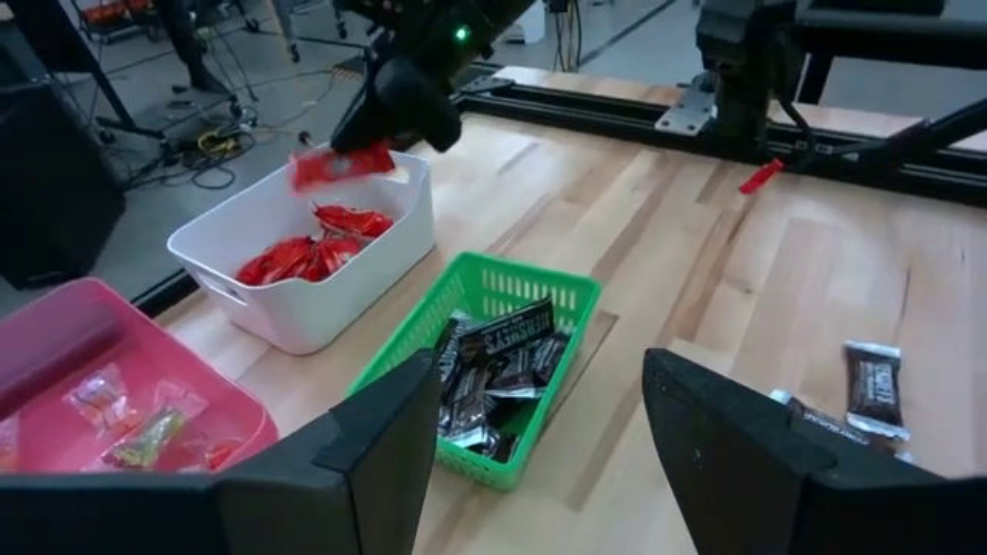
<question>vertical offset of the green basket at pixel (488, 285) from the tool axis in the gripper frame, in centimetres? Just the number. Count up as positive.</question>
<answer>-8.0</answer>
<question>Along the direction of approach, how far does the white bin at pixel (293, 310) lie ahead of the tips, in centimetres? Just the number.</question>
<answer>23.5</answer>
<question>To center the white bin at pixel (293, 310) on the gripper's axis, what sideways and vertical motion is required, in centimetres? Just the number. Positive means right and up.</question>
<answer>(-15.9, -8.7)</answer>
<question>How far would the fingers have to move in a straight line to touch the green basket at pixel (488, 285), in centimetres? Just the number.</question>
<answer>27.8</answer>
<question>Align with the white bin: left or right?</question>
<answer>left</answer>
